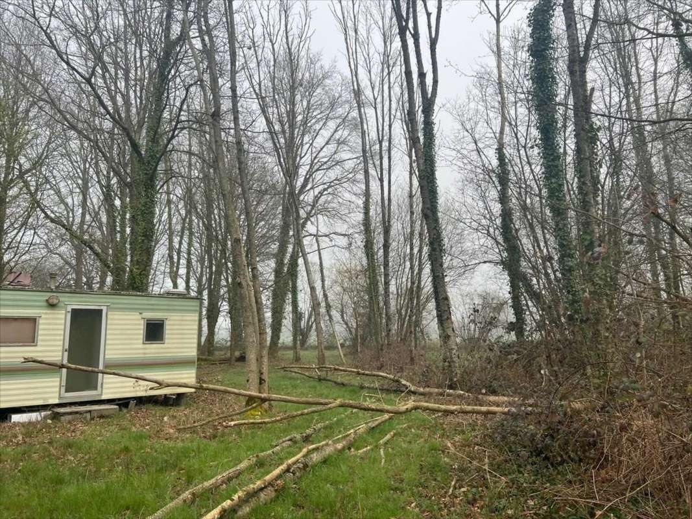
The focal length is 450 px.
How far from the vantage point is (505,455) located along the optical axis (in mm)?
4793

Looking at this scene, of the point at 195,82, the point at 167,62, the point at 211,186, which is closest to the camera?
the point at 195,82

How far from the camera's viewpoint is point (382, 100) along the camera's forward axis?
814 inches

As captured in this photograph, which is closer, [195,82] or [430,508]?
[430,508]

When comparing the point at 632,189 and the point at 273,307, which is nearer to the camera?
the point at 632,189

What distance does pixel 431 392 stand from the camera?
25.6 ft

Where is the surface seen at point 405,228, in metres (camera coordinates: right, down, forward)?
(3.38, -1.75, 25.59)

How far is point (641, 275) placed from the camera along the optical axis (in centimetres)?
514

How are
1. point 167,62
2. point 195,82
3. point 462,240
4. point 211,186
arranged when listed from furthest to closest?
point 462,240
point 211,186
point 167,62
point 195,82

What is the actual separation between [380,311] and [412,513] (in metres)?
15.4

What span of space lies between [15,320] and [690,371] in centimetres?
1052

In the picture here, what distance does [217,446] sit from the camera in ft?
20.3

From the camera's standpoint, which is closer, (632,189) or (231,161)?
(632,189)

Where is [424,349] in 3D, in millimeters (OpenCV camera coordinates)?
(2705, 3096, 15555)

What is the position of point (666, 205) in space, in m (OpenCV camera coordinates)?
(3.15, -0.53, 4.43)

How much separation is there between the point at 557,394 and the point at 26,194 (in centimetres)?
1641

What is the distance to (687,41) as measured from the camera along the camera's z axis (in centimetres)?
952

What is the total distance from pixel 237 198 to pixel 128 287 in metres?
6.08

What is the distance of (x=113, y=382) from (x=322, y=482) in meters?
6.86

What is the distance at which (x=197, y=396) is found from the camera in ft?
38.3

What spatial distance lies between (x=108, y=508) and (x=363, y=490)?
98.1 inches

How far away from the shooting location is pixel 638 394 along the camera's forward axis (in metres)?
3.88

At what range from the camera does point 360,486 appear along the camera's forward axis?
456 cm
